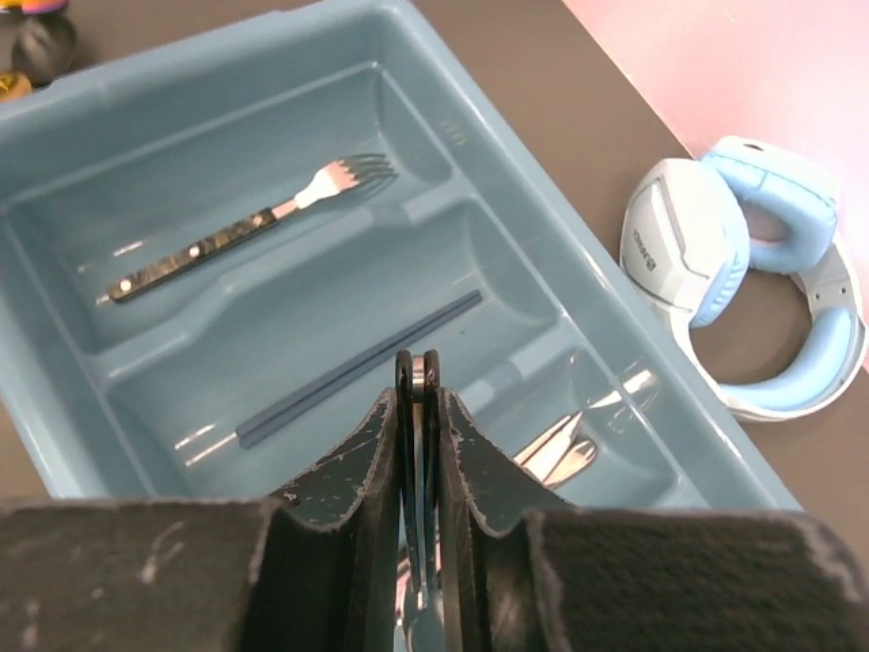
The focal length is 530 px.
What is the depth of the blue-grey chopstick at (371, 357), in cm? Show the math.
Real size ≈ 18.8 cm
Opposite edges: (239, 440), (479, 291)
Apparent size = √((479 − 239)² + (440 − 291)²) = 282 px
Depth = focal length × real size ÷ apparent size = 530 × 18.8 ÷ 282 = 35.3 cm
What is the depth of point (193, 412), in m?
0.314
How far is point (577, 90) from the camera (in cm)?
47.6
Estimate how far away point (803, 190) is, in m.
0.366
